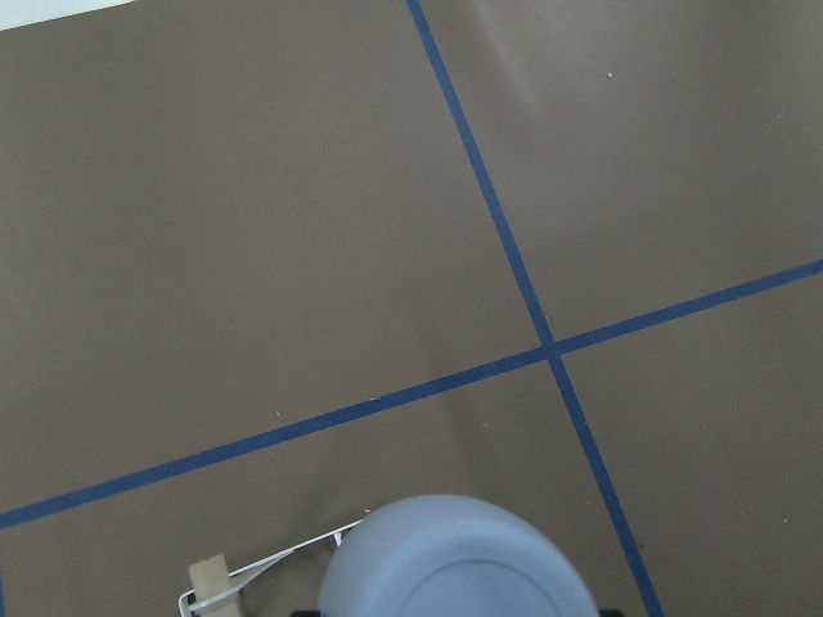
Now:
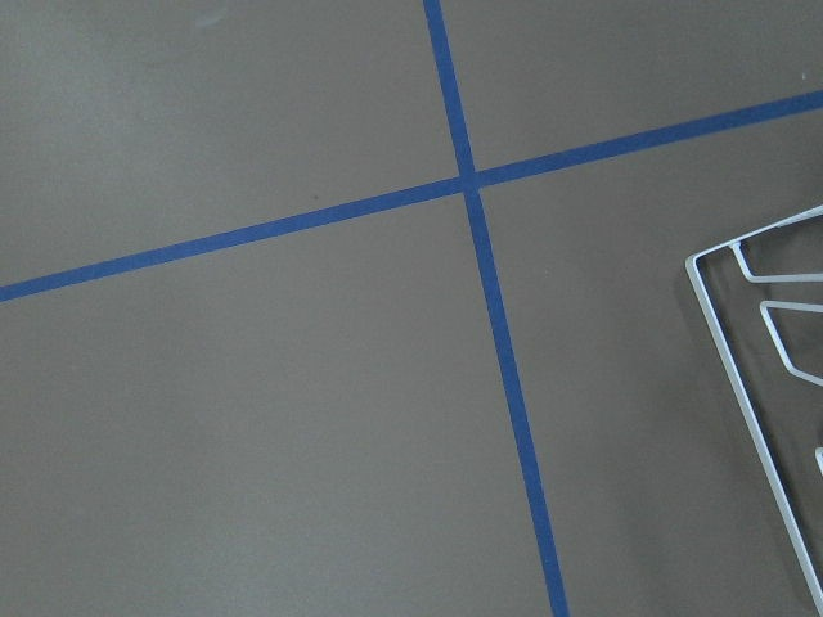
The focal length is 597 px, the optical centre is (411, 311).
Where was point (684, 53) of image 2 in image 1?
[185, 398]
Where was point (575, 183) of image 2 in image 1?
[88, 519]
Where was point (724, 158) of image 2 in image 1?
[218, 487]
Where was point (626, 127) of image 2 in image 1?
[135, 465]
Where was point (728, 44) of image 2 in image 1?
[220, 389]
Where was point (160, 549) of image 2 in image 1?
out of view
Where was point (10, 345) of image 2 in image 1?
out of view
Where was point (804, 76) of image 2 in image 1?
[280, 413]
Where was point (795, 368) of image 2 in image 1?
out of view
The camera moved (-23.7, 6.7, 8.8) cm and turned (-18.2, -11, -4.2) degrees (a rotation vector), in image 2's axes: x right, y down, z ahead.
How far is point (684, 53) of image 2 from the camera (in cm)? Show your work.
In image 1: (185, 398)
Lens distortion: small
With the camera's turn undone = (185, 398) rotated by (18.2, 11, 4.2) degrees = (309, 195)
Disparity in x = 309 − 684 = -375 px
Pixels from centre = 309 − 411 = -102 px
Depth = (focal length × move right − pixels from centre × move ahead) ÷ disparity = (597 × (-23.7) − (-102) × 8.8) ÷ (-375) = (-14148.9 − (-897.6)) ÷ (-375) = -13251.3 ÷ (-375) = 35.3 cm
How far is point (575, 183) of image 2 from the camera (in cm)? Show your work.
In image 1: (88, 519)
Lens distortion: small
With the camera's turn undone = (88, 519) rotated by (18.2, 11, 4.2) degrees = (230, 296)
Disparity in x = 230 − 575 = -345 px
Pixels from centre = 230 − 411 = -181 px
Depth = (focal length × move right − pixels from centre × move ahead) ÷ disparity = (597 × (-23.7) − (-181) × 8.8) ÷ (-345) = (-14148.9 − (-1592.8)) ÷ (-345) = -12556.1 ÷ (-345) = 36.4 cm
